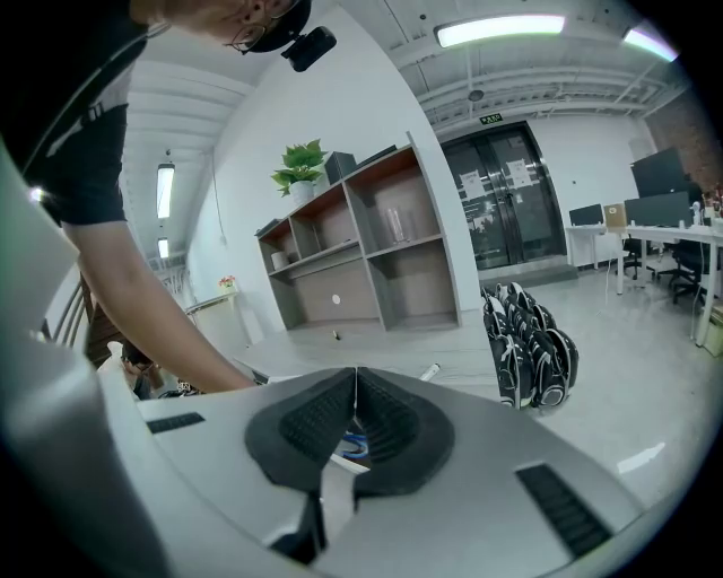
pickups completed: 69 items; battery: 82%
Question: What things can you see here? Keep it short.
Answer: Gripper, person, shelf unit, plant, black bags, desks, monitors, glass doors, ceiling lights

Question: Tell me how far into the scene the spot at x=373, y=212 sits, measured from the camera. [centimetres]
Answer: About 63.4 cm

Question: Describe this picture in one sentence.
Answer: A fisheye view from a gripper shows a person in a dark short-sleeved top leaning over it in a bright office, with a shelf unit, a plant, black bags and desks around.

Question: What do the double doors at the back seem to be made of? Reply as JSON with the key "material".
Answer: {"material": "glass with a dark frame"}

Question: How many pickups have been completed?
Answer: 69 items

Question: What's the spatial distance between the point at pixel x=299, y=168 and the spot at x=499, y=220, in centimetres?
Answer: About 320.5 cm

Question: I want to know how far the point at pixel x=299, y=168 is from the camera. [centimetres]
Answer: About 61.5 cm

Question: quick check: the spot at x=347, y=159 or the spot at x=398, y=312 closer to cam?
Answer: The spot at x=347, y=159

